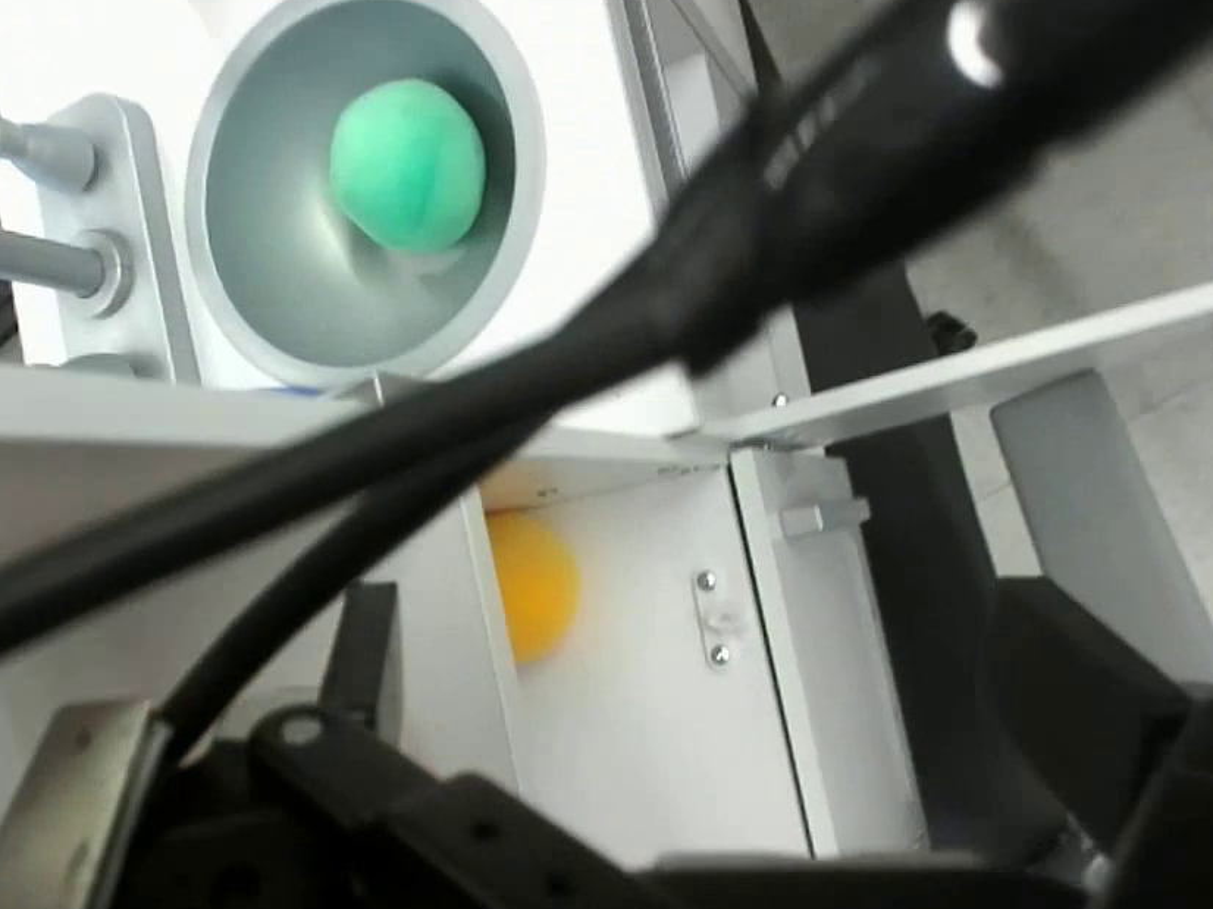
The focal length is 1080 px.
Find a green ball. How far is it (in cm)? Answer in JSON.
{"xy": [404, 150], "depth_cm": 41.8}
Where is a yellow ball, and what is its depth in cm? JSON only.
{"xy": [535, 564], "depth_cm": 45.6}
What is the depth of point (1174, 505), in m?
1.083
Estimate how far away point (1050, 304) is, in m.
1.121
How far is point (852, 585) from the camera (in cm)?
59.5
